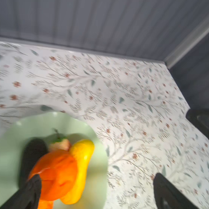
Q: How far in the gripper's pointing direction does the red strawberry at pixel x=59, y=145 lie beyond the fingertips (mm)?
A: 146
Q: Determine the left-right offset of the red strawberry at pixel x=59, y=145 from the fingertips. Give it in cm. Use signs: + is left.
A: +7.6
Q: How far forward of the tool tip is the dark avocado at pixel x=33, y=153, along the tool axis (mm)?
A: 121
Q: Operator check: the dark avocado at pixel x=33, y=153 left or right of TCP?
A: left
